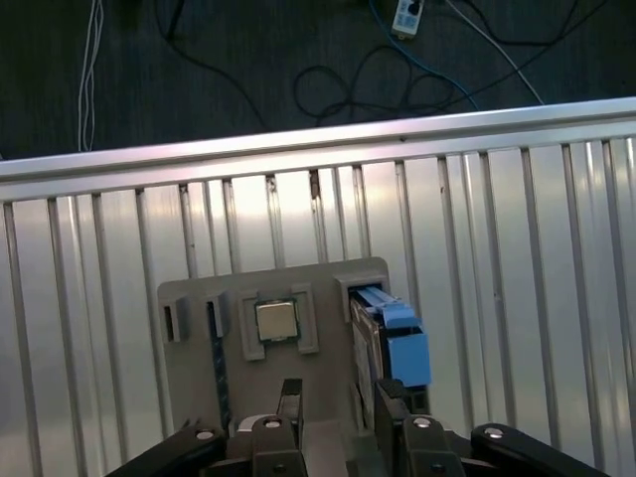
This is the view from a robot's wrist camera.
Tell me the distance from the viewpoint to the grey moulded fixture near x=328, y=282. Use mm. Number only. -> 354
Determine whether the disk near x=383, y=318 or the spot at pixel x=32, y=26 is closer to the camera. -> disk near x=383, y=318
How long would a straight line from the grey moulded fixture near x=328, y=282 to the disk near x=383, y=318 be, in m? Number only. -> 0.147
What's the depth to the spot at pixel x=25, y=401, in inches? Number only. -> 14.0
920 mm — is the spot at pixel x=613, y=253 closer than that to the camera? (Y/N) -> Y
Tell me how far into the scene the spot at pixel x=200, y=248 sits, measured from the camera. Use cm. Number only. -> 36.1
